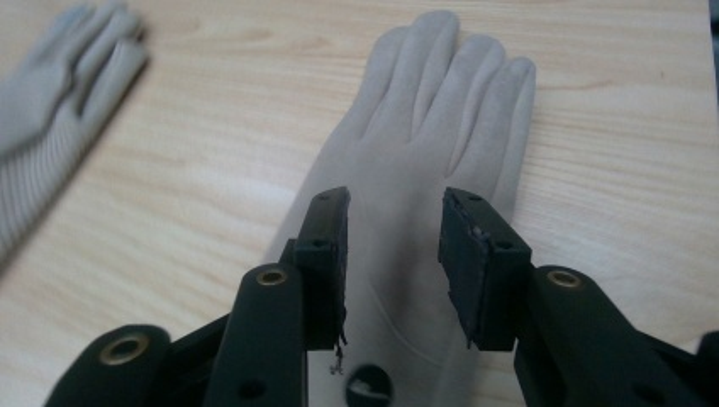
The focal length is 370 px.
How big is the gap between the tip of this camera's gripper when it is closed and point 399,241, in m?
0.021

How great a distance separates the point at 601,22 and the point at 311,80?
0.155 m

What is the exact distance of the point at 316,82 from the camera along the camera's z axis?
193mm

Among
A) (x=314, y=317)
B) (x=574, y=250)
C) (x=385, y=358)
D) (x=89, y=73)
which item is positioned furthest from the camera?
(x=89, y=73)

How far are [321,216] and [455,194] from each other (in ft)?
0.117

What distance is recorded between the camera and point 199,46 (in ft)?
0.714

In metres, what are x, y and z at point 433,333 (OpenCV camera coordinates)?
(0.022, 0.038, 0.109)

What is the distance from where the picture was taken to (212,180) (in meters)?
0.172

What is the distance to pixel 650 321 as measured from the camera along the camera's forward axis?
0.125 meters

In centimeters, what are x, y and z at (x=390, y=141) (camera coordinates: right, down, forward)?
(1.4, -2.8, 16.2)

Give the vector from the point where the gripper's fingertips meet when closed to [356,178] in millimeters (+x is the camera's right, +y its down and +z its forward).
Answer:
(-9, -19, 43)

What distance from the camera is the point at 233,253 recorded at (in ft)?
0.505

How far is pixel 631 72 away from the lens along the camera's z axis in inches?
6.86

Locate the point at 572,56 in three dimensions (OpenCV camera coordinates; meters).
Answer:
(0.107, -0.074, 0.183)

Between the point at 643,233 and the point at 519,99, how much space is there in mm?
72

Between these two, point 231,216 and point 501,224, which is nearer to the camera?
point 501,224

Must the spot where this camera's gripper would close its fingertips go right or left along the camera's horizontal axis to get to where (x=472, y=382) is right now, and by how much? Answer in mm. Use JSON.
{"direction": "right", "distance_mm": 24}

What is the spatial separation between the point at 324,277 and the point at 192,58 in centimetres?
19.3

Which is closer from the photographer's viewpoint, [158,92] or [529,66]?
[529,66]

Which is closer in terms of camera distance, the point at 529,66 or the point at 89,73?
the point at 529,66

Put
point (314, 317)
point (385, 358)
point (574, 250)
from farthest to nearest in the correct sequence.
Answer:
point (574, 250), point (385, 358), point (314, 317)

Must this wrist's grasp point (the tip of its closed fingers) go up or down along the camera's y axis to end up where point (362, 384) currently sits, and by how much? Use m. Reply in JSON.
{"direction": "down", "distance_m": 0.042}

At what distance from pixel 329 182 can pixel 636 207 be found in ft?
0.405

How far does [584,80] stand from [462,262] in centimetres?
14.2

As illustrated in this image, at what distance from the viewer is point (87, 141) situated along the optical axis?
7.56 inches

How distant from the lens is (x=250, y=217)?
0.161 meters

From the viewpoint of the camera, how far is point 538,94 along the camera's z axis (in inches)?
6.87
